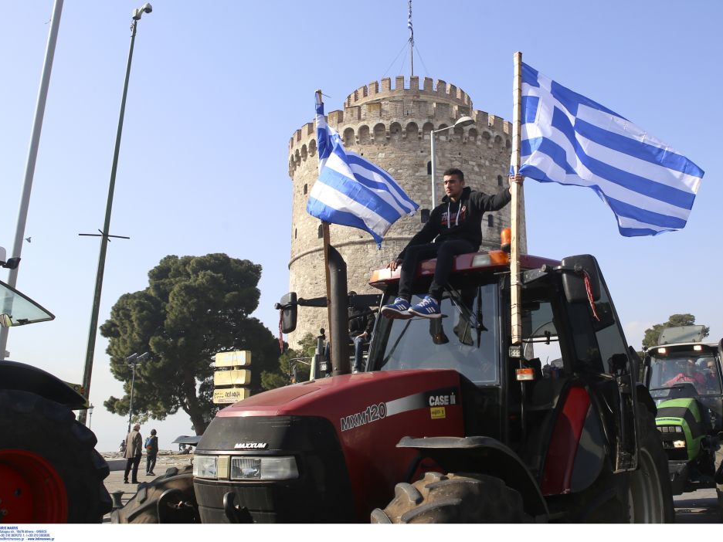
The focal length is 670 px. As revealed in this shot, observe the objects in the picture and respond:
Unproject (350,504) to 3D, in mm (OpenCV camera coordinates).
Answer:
(-56, 1169, 3362)

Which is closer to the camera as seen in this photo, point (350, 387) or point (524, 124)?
point (350, 387)

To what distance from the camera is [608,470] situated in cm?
431

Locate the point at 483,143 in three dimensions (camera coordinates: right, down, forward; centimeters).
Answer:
(776, -810, 4282)

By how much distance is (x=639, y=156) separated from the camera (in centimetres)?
553

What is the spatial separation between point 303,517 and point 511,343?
1649 millimetres

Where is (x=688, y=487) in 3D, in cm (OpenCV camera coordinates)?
(396, 262, 812)

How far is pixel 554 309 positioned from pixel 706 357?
656 cm

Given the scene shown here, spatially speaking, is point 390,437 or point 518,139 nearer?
point 390,437

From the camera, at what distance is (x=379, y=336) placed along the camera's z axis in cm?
456

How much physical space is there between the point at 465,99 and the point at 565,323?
41.1 meters

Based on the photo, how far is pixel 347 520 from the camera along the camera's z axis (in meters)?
3.35

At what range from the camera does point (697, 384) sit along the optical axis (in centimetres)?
1000

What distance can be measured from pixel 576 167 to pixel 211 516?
12.5ft

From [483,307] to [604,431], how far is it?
46.1 inches

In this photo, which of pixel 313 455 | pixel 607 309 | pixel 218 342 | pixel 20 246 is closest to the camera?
pixel 313 455

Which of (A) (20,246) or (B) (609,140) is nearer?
(B) (609,140)

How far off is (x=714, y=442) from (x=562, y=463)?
5831 mm

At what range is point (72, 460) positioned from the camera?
365cm

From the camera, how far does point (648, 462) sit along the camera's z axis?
495cm

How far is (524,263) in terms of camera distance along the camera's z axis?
448cm

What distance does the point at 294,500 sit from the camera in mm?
3232

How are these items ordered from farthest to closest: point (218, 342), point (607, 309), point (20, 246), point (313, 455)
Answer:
point (218, 342) → point (20, 246) → point (607, 309) → point (313, 455)
